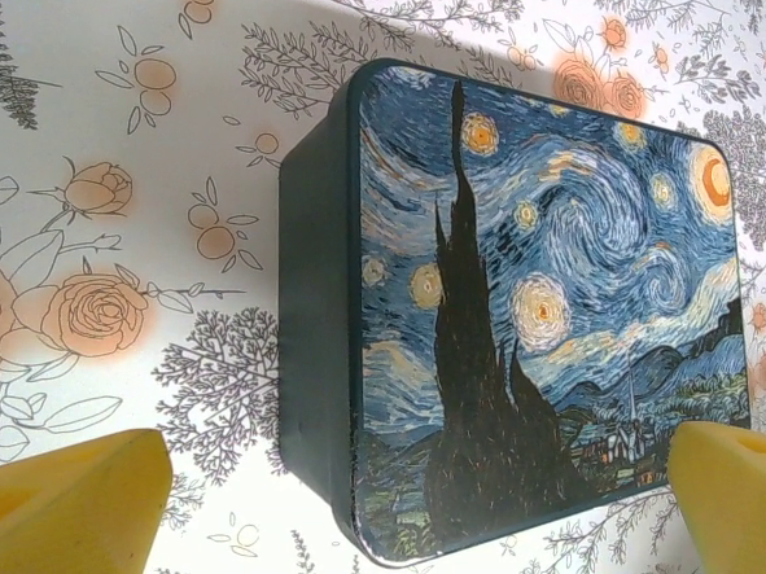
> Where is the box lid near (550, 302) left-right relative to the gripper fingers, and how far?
right: 0.040 m
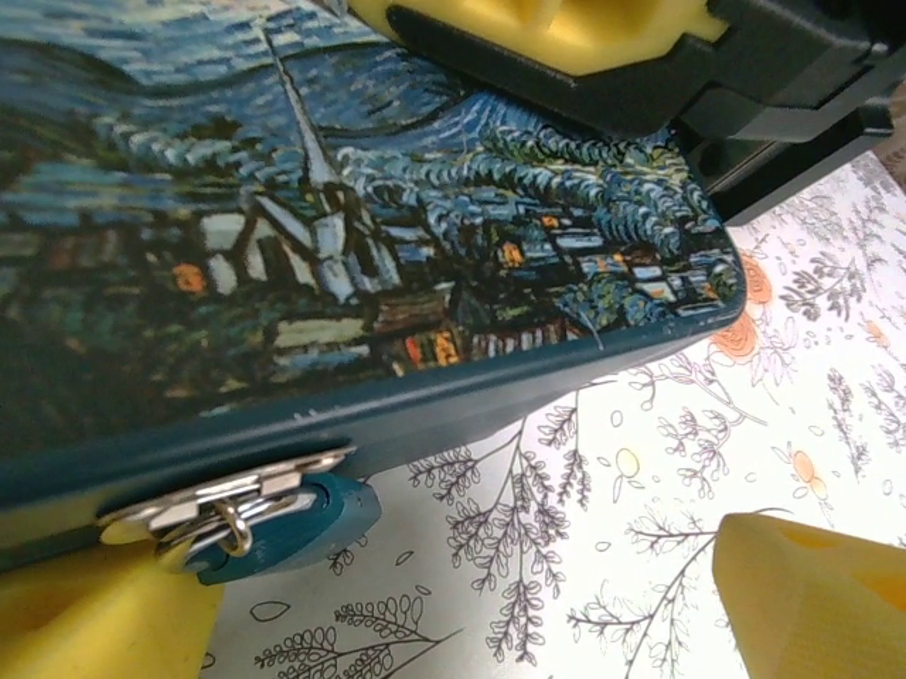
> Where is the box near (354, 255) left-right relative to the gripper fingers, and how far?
left: 0.012 m
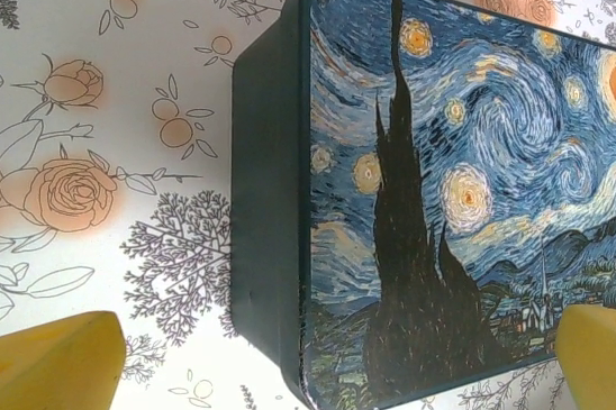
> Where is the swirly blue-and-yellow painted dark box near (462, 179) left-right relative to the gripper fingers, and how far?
right: 0.041 m
